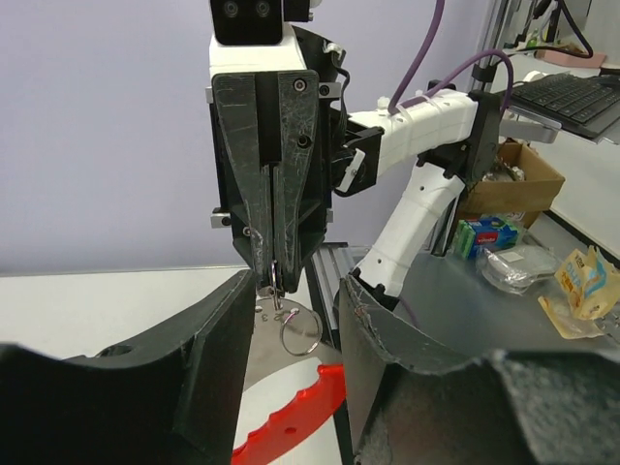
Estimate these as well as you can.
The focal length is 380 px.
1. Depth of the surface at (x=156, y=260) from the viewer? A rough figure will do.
The surface at (x=156, y=260) sits about 0.84 meters away.
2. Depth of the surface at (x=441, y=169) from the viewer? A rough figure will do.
The surface at (x=441, y=169) sits about 0.49 meters away.
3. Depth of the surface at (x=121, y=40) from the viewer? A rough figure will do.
The surface at (x=121, y=40) sits about 0.61 meters away.
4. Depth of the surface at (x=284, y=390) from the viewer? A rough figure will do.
The surface at (x=284, y=390) sits about 0.57 meters away.
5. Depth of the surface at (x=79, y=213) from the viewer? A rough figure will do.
The surface at (x=79, y=213) sits about 0.76 meters away.
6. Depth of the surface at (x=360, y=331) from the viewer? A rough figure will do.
The surface at (x=360, y=331) sits about 0.09 meters away.
